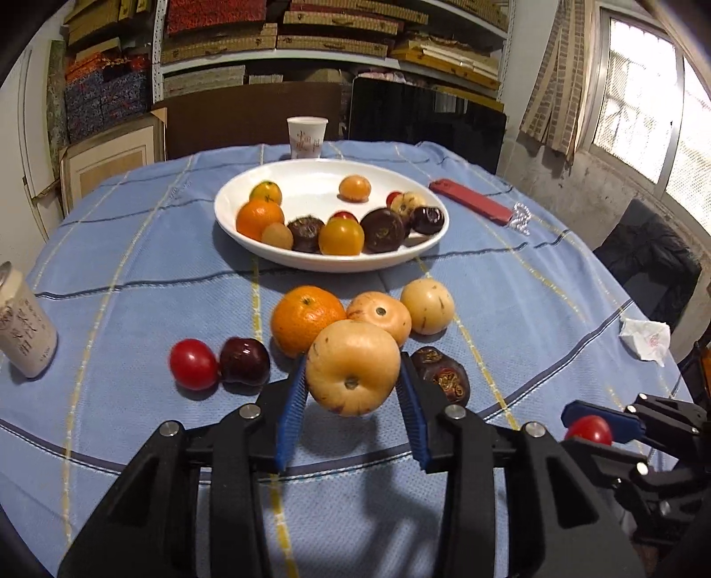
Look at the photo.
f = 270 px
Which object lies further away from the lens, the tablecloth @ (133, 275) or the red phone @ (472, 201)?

The red phone

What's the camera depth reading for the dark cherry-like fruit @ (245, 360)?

Approximately 143 mm

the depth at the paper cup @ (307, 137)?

Approximately 409 mm

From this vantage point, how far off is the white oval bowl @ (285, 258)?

Approximately 198 mm

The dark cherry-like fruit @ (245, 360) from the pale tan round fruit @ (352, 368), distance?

Approximately 75 mm

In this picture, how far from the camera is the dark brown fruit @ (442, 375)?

Approximately 152 mm

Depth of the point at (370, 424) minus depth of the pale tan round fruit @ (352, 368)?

Approximately 48 mm

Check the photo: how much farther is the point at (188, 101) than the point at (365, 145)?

Approximately 248 mm

